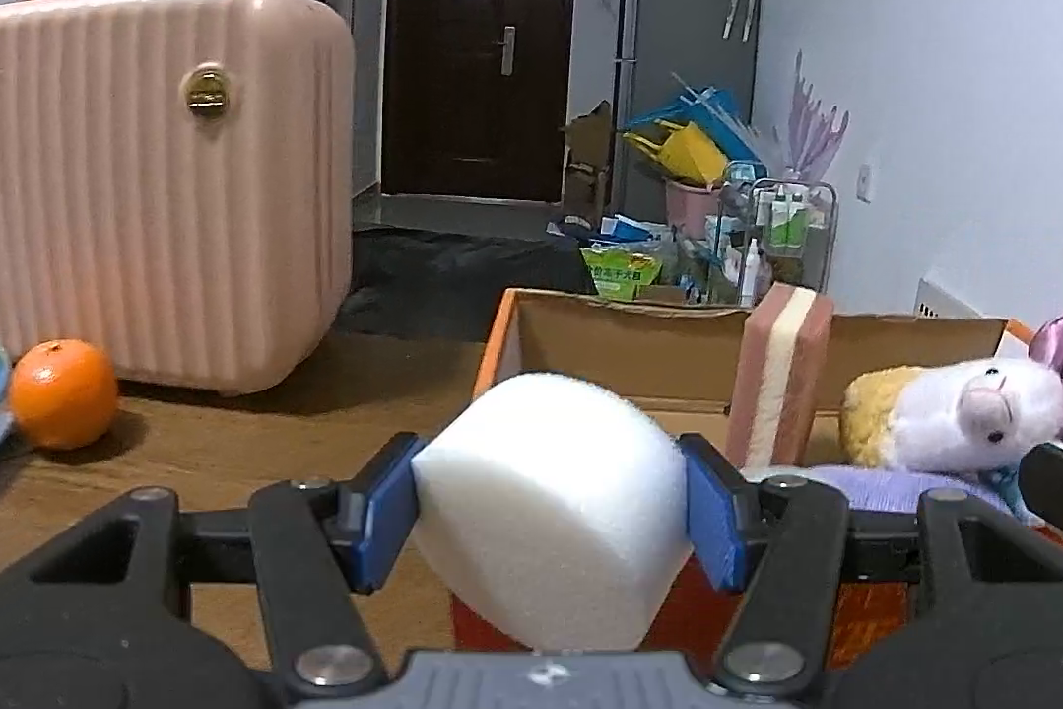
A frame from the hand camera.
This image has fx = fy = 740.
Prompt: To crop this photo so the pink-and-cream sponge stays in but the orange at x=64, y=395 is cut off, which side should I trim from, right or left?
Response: Left

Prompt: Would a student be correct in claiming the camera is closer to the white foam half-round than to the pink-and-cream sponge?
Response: Yes

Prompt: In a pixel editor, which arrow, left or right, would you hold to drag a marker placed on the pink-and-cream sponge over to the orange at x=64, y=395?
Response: Left

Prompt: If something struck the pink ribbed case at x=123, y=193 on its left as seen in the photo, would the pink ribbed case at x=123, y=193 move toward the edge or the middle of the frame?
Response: The middle

